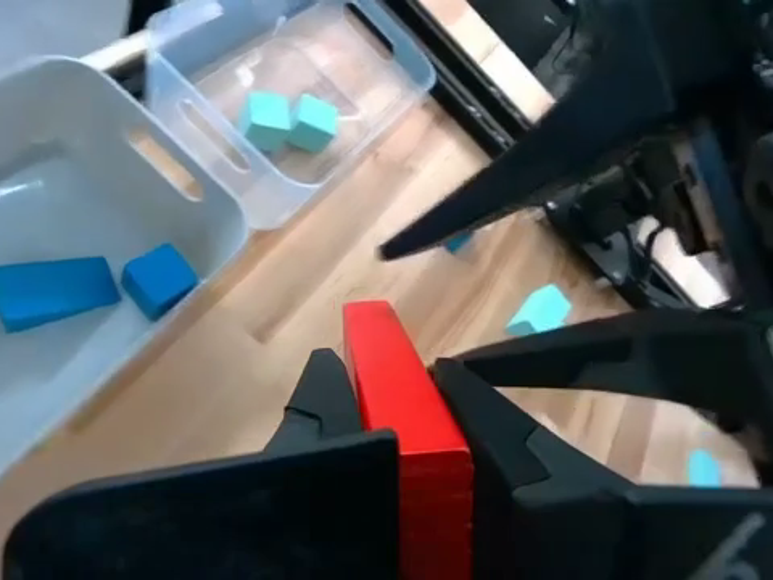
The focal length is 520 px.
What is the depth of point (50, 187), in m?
0.31
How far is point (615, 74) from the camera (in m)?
0.13
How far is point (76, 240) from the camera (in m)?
0.31
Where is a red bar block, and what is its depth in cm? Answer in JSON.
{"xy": [403, 405], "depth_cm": 8.3}
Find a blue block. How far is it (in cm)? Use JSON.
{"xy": [41, 290], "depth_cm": 27.6}
